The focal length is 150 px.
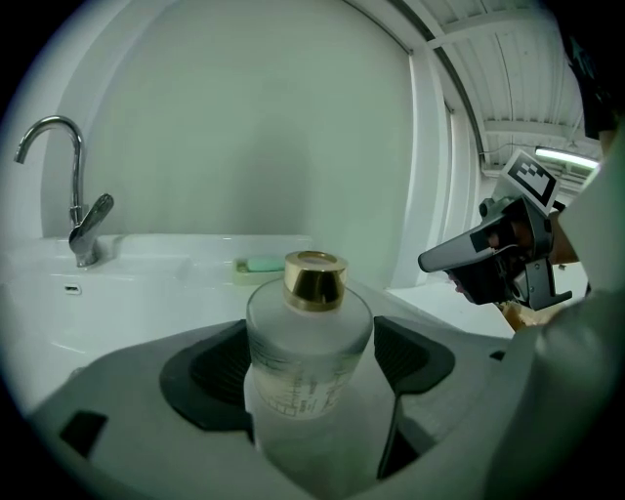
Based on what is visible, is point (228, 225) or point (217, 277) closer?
point (217, 277)

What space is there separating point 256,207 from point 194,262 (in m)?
0.252

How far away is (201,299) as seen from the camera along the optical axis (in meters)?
0.178

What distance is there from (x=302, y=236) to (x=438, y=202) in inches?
37.75

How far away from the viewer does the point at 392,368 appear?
0.266ft

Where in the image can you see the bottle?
[308, 362]

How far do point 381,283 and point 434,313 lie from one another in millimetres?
445

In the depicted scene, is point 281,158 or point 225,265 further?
point 281,158

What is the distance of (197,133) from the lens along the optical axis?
11.25 inches

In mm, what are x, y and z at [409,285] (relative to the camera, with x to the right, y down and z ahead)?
(666, 254, 909)

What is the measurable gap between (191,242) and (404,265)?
113.8cm

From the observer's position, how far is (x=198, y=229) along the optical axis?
14.08 inches

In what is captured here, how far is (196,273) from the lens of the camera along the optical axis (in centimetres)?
21.0

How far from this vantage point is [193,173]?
0.315m

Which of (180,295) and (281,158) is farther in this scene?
(281,158)

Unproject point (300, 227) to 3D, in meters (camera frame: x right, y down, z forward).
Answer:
(-0.050, -0.080, 0.526)

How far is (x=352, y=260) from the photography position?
71.0 centimetres

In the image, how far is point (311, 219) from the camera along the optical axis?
21.30 inches
